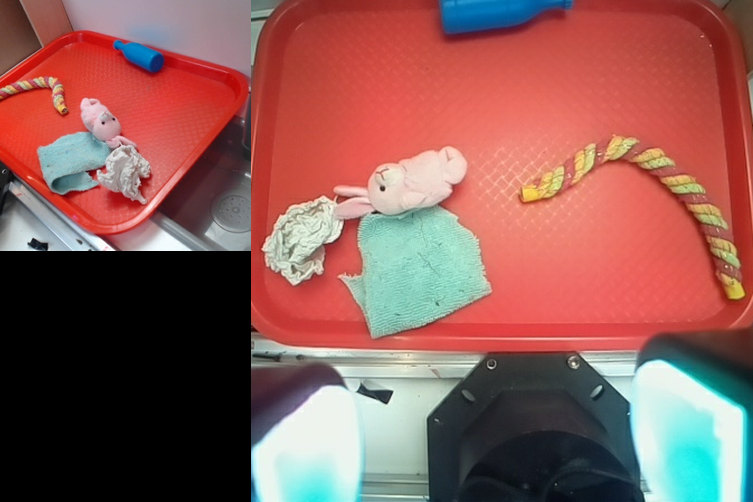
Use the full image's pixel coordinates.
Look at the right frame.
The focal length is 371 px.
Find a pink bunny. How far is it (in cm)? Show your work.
Pixel: (408, 181)
Endpoints: (338, 206), (467, 166)
Size in the image = sqrt((467 - 338)^2 + (206 - 166)^2) = 135 px
True size ≈ 10.0 cm
Depth = focal length * true size / size in the image = 371 * 10.0 / 135 = 27.5 cm
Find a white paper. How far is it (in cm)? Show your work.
Pixel: (301, 237)
Endpoints: (283, 277), (324, 195)
Size in the image = sqrt((324 - 283)^2 + (277 - 195)^2) = 92 px
True size ≈ 6.4 cm
Depth = focal length * true size / size in the image = 371 * 6.4 / 92 = 25.8 cm
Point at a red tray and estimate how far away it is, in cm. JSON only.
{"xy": [630, 302], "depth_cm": 28.3}
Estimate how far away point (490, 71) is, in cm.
30.2
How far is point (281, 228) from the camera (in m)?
0.259
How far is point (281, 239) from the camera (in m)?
0.255
